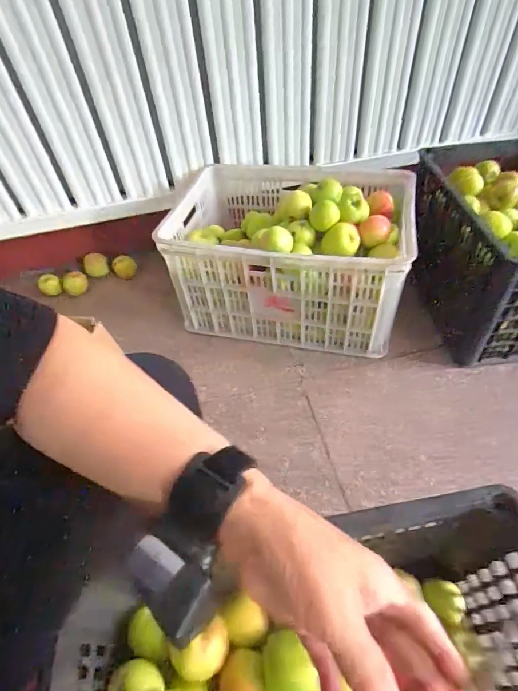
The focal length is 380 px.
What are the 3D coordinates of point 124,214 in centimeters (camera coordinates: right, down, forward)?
(-38.3, -37.4, 108.8)

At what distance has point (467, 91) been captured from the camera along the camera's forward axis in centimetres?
109.4

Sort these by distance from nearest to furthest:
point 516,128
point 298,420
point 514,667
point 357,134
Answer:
point 514,667
point 298,420
point 516,128
point 357,134

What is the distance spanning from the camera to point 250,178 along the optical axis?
1039mm

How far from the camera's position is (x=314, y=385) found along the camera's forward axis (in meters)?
0.869

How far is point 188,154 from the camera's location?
5.599ft

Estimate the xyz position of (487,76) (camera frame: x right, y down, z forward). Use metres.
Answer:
(0.638, -0.750, 1.065)

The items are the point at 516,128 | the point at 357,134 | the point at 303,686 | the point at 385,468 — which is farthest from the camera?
the point at 357,134

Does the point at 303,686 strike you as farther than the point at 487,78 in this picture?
No

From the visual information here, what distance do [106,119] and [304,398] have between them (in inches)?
38.91

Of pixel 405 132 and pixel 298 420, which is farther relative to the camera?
pixel 405 132

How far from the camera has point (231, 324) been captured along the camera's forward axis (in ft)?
3.201

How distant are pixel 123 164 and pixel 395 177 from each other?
794 mm

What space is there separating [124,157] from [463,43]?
99.0cm

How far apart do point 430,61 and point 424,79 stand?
51 mm

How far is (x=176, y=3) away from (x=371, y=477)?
1.277 metres

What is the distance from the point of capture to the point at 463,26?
3.181 ft

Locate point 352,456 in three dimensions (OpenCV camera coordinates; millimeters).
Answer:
(185, 219, 758)

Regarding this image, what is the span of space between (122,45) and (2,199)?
1.712ft

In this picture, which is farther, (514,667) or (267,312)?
(267,312)

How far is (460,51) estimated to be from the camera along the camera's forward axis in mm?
1015

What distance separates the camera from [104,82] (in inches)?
40.91

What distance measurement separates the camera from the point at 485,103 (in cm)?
111.8
